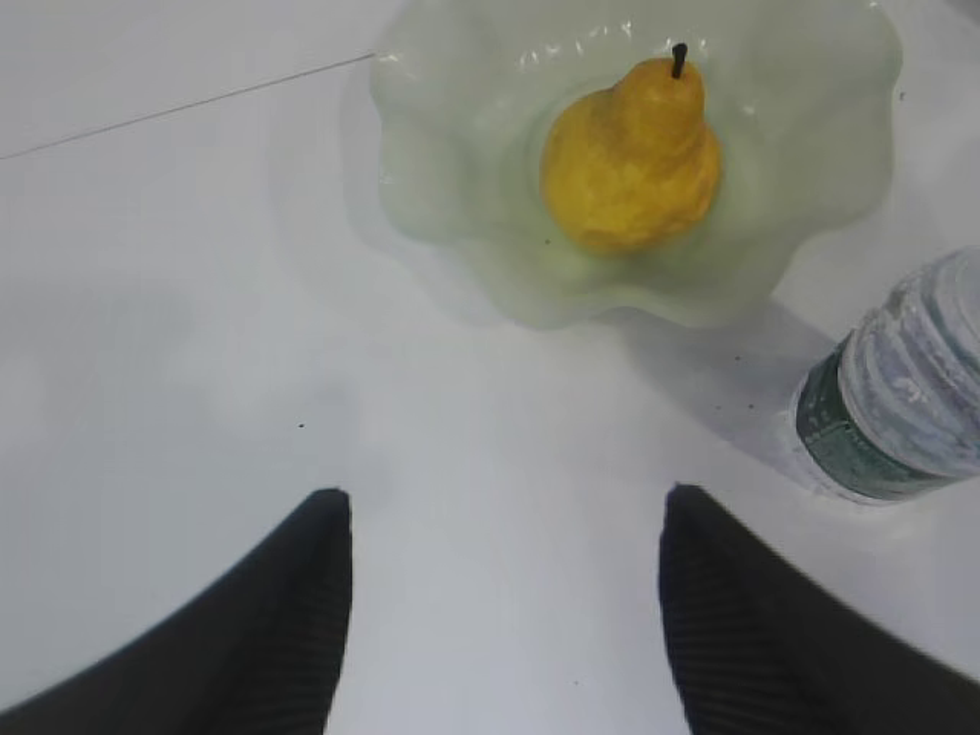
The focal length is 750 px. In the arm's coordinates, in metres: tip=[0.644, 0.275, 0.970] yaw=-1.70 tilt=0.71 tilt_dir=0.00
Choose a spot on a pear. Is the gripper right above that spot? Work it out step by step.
Pear: pixel (631, 155)
Going straight down, the gripper lands at: (551, 581)
Gap right in the image ≈ 0.036 m
Gap up in the image ≈ 0.153 m
Image right, in the arm's axes = (cos(yaw), sin(yaw)) = (cos(-1.70), sin(-1.70)) = (-0.129, -0.992)
Image up, in the arm's axes = (-sin(yaw), cos(yaw)) = (0.992, -0.129)
Move = gap right · image right + gap up · image up = 0.036 · (-0.129, -0.992) + 0.153 · (0.992, -0.129) = (0.147, -0.055) m
Goal = tip + move = (0.644, 0.275) + (0.147, -0.055) = (0.791, 0.220) m
Length of the move = √(0.147² + (-0.055)²) = 0.157 m
Lined up (within 0.02 m)? 0.157 ≥ 0.02, so no
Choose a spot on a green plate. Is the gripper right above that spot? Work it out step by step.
Green plate: pixel (446, 182)
Going straight down, the gripper lands at: (551, 581)
Gap right in the image ≈ -0.044 m
Gap up in the image ≈ 0.172 m
Image right, in the arm's axes = (cos(yaw), sin(yaw)) = (cos(-1.70), sin(-1.70)) = (-0.129, -0.992)
Image up, in the arm's axes = (-sin(yaw), cos(yaw)) = (0.992, -0.129)
Move = gap right · image right + gap up · image up = -0.044 · (-0.129, -0.992) + 0.172 · (0.992, -0.129) = (0.176, 0.021) m
Goal = tip + move = (0.644, 0.275) + (0.176, 0.021) = (0.820, 0.296) m
Length of the move = √(0.176² + 0.021²) = 0.177 m
Lined up (within 0.02 m)? 0.177 ≥ 0.02, so no
